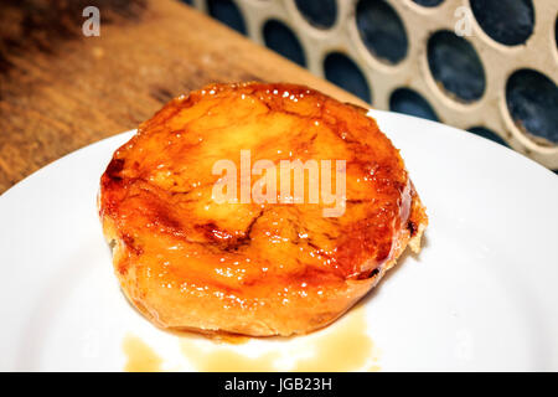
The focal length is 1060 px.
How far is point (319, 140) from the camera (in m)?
0.28
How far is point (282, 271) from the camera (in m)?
0.26
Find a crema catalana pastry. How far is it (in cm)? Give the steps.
Pixel: (257, 210)
Endpoints: (103, 225), (416, 195)
Span in pixels = √((416 − 103)² + (225 − 195)²) = 314 px
True span ≈ 8.0 cm
Depth = focal length × true span / span in pixels = 1060 × 8.0 / 314 = 27.0 cm
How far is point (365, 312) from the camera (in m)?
0.27
